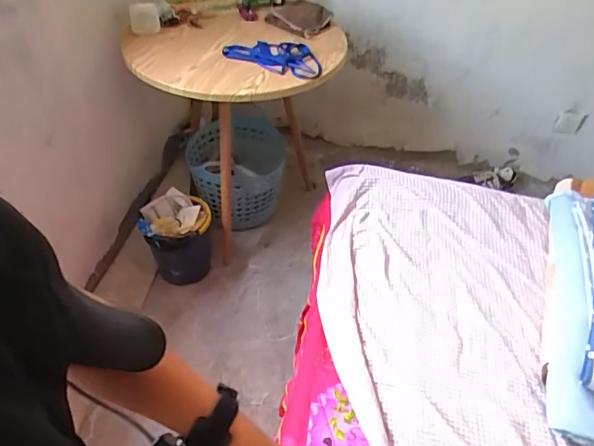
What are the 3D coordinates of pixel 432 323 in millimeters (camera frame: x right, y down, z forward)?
(309, 230, 1127)

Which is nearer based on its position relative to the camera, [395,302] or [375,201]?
[395,302]

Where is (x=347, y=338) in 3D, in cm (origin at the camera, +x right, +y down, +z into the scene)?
(11.0, 25.4, 108.0)

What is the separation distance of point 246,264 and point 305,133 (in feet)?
2.280

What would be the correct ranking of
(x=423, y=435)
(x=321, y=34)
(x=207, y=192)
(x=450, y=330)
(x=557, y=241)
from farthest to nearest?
(x=207, y=192) → (x=321, y=34) → (x=557, y=241) → (x=450, y=330) → (x=423, y=435)

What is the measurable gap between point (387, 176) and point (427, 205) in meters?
0.147

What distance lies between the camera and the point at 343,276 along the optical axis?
1193 millimetres

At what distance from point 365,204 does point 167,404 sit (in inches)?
37.97

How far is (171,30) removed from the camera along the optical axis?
4.760ft

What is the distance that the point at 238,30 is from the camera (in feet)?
4.484

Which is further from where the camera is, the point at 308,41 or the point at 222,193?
the point at 222,193

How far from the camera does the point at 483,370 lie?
1.041 m

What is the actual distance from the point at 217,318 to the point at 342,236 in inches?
25.50

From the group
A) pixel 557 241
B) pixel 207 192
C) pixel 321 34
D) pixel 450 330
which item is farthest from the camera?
pixel 207 192

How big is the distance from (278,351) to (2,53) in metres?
1.102

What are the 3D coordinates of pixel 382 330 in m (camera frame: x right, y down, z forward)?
(0.189, 0.239, 1.092)

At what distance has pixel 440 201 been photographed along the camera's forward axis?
52.70 inches

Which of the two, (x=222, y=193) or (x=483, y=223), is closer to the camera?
(x=483, y=223)

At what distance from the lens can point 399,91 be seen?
1.890 m

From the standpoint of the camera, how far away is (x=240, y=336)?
1658 mm

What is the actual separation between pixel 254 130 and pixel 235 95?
48.4cm

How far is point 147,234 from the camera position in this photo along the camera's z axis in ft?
4.820

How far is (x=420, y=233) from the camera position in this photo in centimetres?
128.3
